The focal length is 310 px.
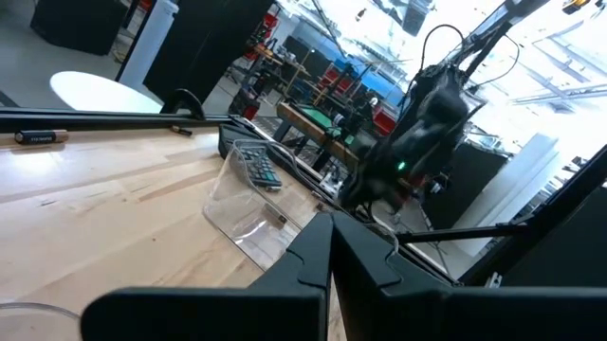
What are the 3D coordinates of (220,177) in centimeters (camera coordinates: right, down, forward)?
(-14.8, 0.8, 53.6)

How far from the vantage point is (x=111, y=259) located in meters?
0.279

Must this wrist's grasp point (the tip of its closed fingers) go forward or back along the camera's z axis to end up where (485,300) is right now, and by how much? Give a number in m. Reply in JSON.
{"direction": "back", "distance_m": 0.075}

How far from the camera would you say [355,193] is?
1.907ft

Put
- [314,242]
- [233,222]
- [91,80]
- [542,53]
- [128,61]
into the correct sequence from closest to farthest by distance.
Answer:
[314,242] → [233,222] → [91,80] → [128,61] → [542,53]

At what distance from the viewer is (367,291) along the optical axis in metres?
0.067

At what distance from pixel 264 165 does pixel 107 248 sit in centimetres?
40.7

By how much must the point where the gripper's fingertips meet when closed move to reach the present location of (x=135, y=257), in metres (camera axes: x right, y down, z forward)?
(-0.176, 0.063, 0.187)

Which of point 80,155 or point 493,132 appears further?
point 493,132

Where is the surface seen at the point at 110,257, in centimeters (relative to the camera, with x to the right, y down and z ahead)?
(-17.9, 7.7, 28.0)

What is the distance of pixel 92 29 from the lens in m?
3.052

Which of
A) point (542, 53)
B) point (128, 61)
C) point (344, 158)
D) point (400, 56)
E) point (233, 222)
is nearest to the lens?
point (233, 222)

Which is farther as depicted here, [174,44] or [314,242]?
[174,44]

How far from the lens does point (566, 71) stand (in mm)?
4000

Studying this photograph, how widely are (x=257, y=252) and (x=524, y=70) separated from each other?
522.3cm

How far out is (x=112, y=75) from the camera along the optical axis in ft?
10.133

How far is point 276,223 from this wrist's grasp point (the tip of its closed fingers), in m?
0.421

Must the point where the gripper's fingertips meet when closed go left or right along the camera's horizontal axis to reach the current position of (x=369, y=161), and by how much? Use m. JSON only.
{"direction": "right", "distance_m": 0.105}

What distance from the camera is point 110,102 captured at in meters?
0.979

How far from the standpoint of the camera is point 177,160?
19.70 inches

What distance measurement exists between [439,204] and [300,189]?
4.687 m

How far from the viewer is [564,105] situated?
4.260m

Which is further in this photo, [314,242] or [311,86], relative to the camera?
[311,86]

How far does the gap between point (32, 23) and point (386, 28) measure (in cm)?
433.4

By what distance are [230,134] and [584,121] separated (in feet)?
16.964

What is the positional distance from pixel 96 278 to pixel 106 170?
0.547 ft

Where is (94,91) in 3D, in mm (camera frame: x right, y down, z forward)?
(-681, -265, 981)
